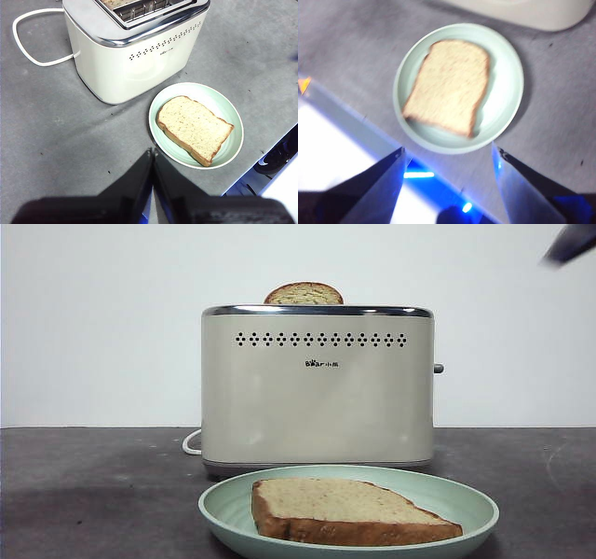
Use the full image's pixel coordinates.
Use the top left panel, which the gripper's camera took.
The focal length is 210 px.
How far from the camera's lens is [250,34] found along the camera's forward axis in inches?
25.63

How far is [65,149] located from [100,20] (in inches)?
9.25

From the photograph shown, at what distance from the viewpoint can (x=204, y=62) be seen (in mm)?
560

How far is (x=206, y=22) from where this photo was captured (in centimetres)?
64.9

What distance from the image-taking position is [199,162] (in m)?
0.413

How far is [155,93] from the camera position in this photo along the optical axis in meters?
0.486

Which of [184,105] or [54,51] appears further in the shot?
[54,51]

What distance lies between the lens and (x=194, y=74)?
533 mm

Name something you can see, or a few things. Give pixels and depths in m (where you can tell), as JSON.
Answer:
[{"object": "toaster", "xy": [135, 56], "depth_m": 0.333}, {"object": "white cord", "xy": [24, 51]}, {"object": "plate", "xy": [231, 139], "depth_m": 0.438}, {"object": "bread", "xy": [194, 127], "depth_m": 0.426}]

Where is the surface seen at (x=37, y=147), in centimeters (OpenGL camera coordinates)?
(-21.1, -6.4, -38.8)

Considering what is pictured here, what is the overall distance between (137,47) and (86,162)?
0.224 m

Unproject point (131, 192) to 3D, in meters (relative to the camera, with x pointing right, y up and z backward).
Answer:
(-0.008, -0.030, -0.080)

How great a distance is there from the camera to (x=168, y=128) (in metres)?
0.419

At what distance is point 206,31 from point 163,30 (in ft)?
1.149

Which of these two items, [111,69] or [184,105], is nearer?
[111,69]

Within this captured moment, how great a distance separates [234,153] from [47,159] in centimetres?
35.0

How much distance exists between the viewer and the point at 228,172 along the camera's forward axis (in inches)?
16.38

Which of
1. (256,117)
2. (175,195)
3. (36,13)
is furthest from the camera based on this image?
(36,13)
